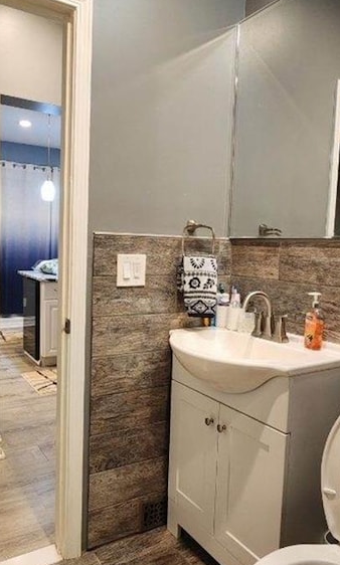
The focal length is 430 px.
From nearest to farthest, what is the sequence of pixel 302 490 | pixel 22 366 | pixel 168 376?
1. pixel 302 490
2. pixel 168 376
3. pixel 22 366

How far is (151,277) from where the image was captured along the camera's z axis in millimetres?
1815

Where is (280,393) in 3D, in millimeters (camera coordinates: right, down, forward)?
(335, 334, 1262)

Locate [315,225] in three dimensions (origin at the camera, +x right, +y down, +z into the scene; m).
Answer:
(0.57, -0.22, 1.63)

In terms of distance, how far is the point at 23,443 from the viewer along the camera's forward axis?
2.76 m

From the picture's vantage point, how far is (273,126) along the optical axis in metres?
1.84

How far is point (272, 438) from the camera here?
129 centimetres

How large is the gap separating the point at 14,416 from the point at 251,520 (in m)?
2.23

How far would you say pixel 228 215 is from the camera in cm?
202

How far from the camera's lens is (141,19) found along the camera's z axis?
1734 millimetres

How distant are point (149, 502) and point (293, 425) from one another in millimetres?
929

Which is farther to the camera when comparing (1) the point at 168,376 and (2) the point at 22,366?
(2) the point at 22,366

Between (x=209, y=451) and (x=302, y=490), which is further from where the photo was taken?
(x=209, y=451)

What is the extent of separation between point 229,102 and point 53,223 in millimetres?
4605

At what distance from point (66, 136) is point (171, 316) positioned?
815 millimetres

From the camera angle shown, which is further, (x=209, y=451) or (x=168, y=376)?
(x=168, y=376)

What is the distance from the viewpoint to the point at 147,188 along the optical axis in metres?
1.80

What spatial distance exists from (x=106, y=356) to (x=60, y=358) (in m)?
0.17

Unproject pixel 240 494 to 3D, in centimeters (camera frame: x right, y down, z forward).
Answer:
(24, 71, 142)

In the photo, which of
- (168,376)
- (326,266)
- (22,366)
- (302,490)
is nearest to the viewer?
(302,490)

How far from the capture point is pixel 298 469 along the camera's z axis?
4.20 feet

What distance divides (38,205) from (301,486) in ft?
18.5

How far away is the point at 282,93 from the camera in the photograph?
1.80 m
